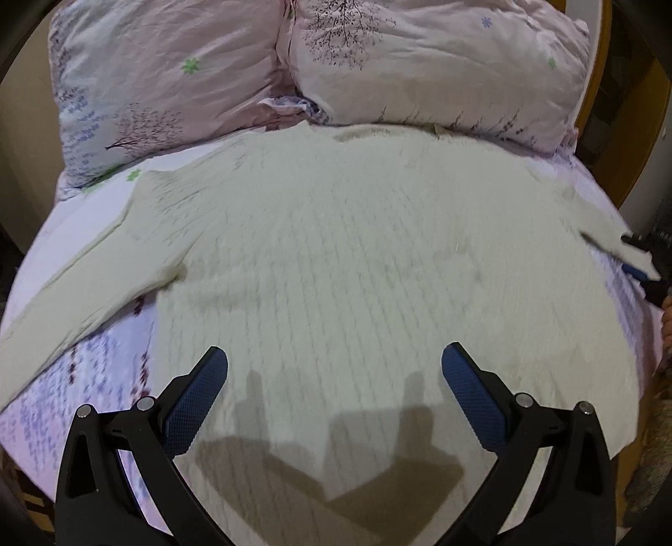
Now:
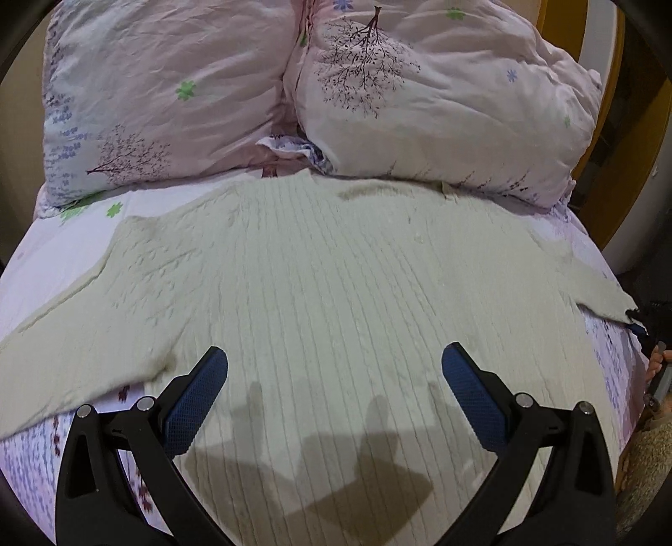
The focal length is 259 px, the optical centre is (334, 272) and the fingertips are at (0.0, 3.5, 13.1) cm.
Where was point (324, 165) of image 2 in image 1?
[321, 116]
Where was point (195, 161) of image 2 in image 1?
[205, 124]
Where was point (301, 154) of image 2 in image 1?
[299, 109]
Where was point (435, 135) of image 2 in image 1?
[418, 79]
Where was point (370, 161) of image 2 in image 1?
[361, 108]
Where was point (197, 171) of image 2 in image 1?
[207, 134]
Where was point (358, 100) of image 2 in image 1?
[343, 56]
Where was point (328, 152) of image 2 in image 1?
[322, 104]
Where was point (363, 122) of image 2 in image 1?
[350, 74]
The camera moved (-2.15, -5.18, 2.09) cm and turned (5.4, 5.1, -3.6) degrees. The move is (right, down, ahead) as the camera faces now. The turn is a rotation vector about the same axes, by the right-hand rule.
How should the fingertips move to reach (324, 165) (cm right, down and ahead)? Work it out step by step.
Same point in image 1: (321, 116)
Lens distortion: too large to triangulate
Depth by eye ≈ 30.3 cm
Right of the camera ≈ -1.1 cm
Down from the camera ≈ -13.3 cm
From the fingertips = (right, down, depth) − fingertips = (-1.1, -13.3, 30.3) − (0.0, 3.5, 13.1) = (-1.1, -16.8, 17.2) cm
Would closing now pinch that exact spot? no
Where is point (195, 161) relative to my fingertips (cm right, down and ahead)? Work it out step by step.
Same point in image 1: (205, 124)
Lens distortion: too large to triangulate
Depth by eye ≈ 25.3 cm
Right of the camera ≈ -16.3 cm
Down from the camera ≈ -13.2 cm
From the fingertips = (right, down, depth) − fingertips = (-16.3, -13.2, 25.3) − (0.0, 3.5, 13.1) = (-16.3, -16.7, 12.2) cm
Would closing now pinch that exact spot? no
